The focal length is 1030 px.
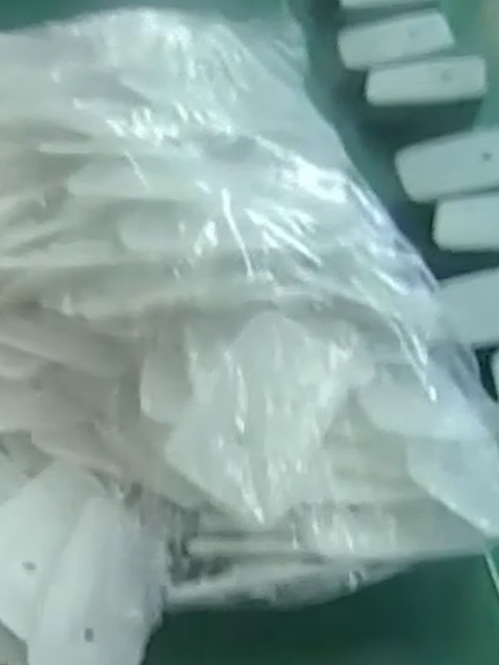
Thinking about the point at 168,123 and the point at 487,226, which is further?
the point at 487,226

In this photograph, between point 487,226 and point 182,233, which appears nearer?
point 182,233

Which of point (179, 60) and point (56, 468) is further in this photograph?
point (179, 60)

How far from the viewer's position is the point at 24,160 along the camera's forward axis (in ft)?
1.39

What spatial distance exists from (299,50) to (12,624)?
0.35m

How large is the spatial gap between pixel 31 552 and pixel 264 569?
0.273 feet

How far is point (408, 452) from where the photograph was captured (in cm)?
37.4

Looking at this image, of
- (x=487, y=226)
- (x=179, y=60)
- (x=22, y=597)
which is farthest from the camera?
(x=487, y=226)

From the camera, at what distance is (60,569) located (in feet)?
1.20

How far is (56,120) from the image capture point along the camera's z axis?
426 millimetres

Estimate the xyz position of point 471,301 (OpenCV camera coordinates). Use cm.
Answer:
(10.1, -1.5, 49.1)

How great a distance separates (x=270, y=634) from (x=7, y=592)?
97 millimetres

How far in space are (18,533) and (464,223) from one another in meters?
0.28

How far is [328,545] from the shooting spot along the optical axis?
36.2 cm

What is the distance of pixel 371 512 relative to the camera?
369 mm

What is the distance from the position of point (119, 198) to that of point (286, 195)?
0.06 m

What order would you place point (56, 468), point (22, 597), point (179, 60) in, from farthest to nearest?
point (179, 60) > point (56, 468) > point (22, 597)

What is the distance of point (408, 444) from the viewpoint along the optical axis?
37.4 centimetres

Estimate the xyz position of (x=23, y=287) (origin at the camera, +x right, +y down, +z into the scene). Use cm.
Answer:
(-9.0, -1.8, 40.4)

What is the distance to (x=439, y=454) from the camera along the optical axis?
0.37 metres

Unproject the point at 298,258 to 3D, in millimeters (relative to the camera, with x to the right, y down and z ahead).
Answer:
(18, -27, 386)

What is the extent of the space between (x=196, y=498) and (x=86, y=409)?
0.212 feet

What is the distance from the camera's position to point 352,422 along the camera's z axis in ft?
1.23
